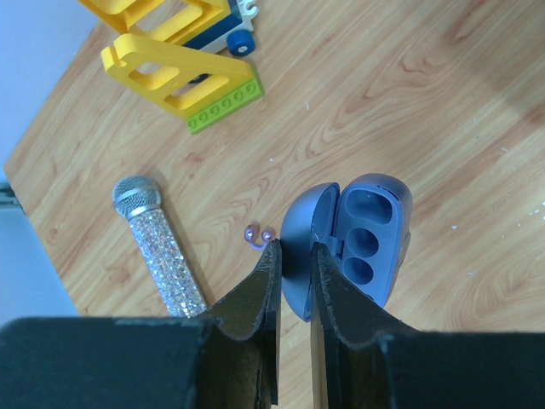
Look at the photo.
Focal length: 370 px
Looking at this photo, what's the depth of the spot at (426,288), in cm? 30.7 cm
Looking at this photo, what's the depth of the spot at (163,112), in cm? 44.3 cm
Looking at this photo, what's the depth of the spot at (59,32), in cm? 48.1 cm
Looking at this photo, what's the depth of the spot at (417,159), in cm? 30.8 cm
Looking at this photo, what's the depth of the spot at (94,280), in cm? 50.9 cm
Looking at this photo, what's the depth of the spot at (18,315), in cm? 53.5 cm
